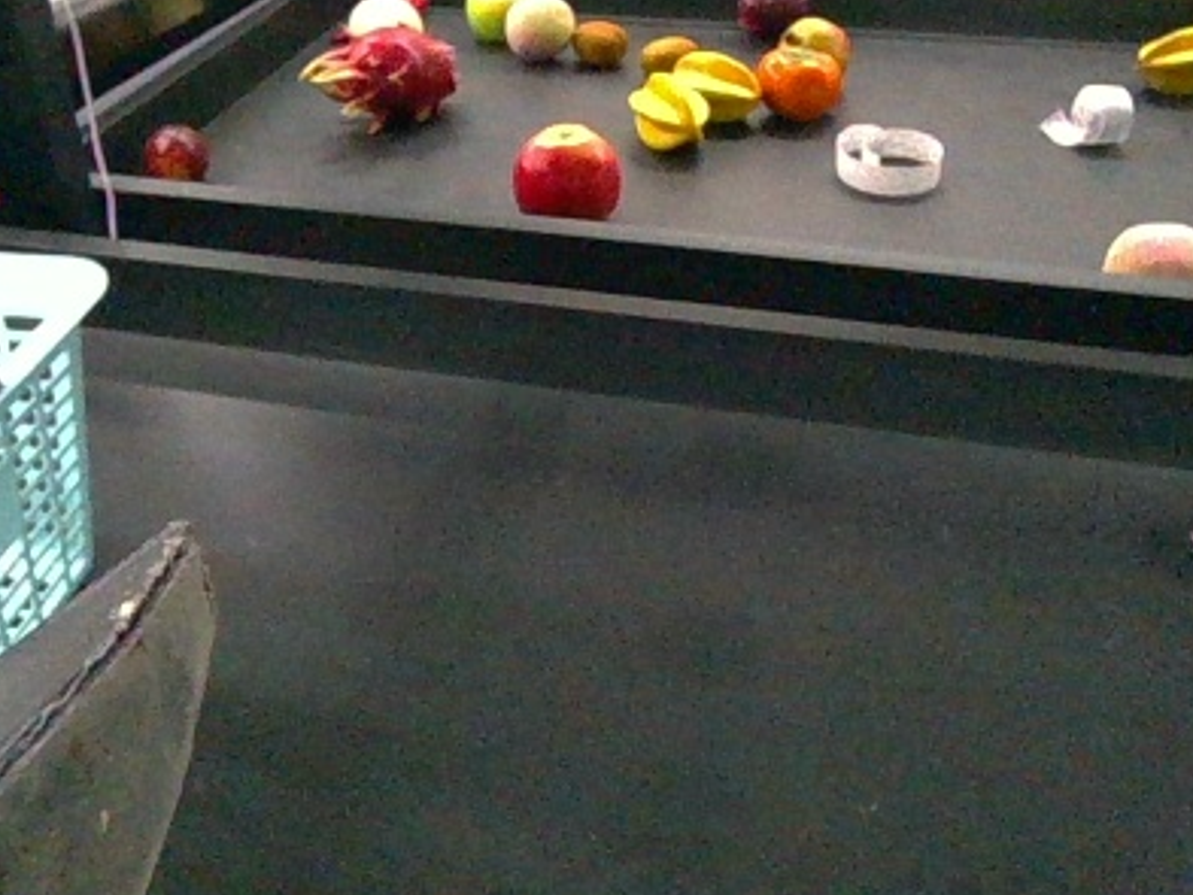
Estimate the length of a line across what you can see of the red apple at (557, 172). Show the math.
Actual size ≈ 9.4 cm
Edges: (514, 172), (620, 172)
Apparent size = 620 − 514 = 106 px
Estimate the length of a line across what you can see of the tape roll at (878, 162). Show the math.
Actual size ≈ 9.6 cm
Edges: (836, 156), (938, 167)
Apparent size = √((938 − 836)² + (167 − 156)²) = 103 px
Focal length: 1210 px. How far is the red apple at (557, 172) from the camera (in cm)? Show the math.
Depth = focal length × actual size / apparent size = 1210 × 9.4 / 106 = 107.3 cm
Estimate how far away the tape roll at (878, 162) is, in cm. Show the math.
Depth = focal length × actual size / apparent size = 1210 × 9.6 / 103 = 112.8 cm
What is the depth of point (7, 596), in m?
0.570
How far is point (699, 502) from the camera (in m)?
0.742
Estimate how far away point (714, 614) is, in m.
0.663
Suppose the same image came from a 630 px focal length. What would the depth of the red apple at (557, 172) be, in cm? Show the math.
Depth = focal length × actual size / apparent size = 630 × 9.4 / 106 = 55.9 cm
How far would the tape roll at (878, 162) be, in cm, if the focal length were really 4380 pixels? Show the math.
Depth = focal length × actual size / apparent size = 4380 × 9.6 / 103 = 408.2 cm
